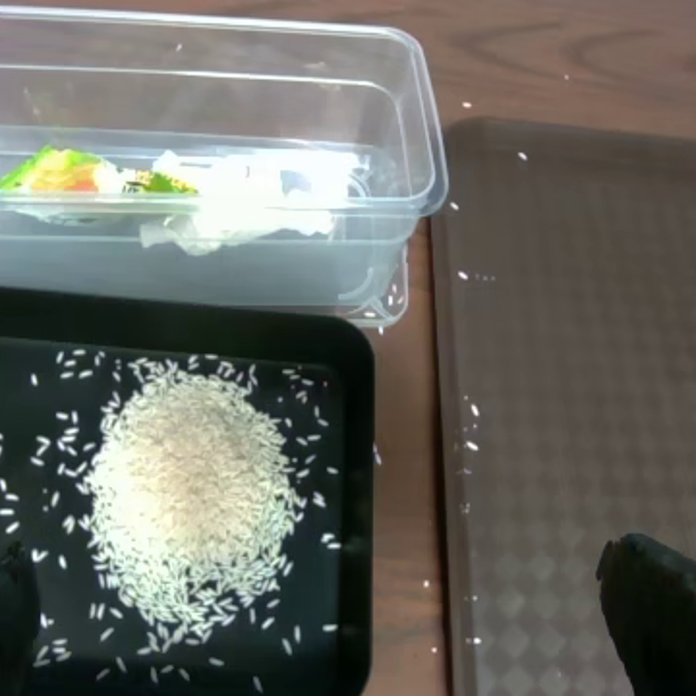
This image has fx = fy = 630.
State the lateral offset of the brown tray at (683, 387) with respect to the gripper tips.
Right by 22.2 cm
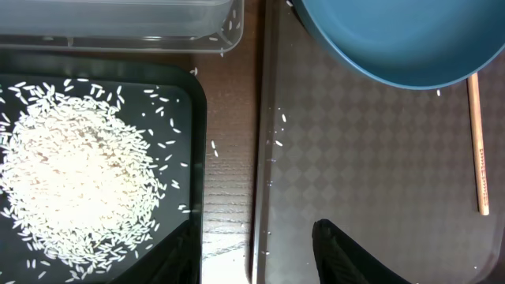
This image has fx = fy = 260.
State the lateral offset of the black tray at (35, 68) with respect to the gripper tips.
Left by 14.8 cm
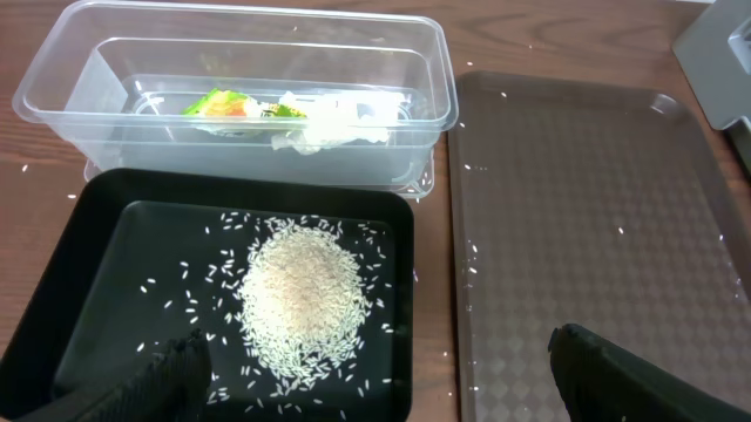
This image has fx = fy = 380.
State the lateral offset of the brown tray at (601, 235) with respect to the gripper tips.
Right by 22.2 cm
